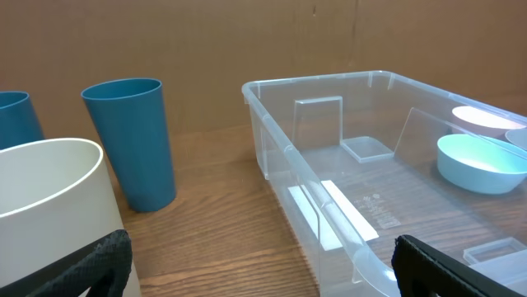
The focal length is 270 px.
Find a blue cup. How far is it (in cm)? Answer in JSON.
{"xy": [123, 101], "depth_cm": 29.0}
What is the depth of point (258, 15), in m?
0.54
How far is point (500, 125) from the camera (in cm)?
31.6
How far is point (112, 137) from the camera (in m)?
0.31
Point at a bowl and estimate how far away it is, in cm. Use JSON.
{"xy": [480, 166], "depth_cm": 34.0}
